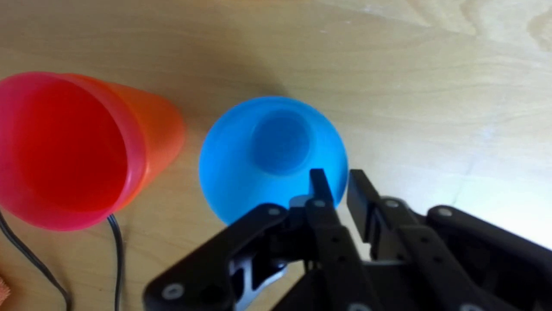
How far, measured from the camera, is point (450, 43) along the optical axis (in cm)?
22.4

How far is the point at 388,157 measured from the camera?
0.798 feet

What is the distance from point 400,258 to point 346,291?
0.036 metres

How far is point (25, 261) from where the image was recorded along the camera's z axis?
28.3 cm

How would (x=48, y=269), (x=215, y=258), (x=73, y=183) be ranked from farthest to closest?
1. (x=48, y=269)
2. (x=73, y=183)
3. (x=215, y=258)

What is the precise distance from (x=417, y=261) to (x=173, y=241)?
0.227 m

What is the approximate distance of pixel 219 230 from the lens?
265mm

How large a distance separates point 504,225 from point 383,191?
98 mm

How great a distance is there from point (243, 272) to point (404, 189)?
18.3cm

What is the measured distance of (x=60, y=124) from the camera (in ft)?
0.624

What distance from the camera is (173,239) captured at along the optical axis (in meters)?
0.270

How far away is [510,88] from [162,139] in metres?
0.245

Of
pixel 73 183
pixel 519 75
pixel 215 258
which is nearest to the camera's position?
pixel 215 258

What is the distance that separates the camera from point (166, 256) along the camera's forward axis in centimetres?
27.3

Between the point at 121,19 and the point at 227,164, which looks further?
the point at 121,19

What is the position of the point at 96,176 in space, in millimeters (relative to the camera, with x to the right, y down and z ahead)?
(-116, 13, 203)

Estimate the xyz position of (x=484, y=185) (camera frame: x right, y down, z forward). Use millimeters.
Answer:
(158, 22, 243)

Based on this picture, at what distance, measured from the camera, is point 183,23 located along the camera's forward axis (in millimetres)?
232

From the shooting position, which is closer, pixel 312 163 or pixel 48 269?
pixel 312 163

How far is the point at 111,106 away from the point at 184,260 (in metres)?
0.104

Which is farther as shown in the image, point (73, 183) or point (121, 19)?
point (121, 19)

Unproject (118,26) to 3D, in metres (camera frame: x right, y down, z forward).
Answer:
(-0.119, -0.097, 0.236)

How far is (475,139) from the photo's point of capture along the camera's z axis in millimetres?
236
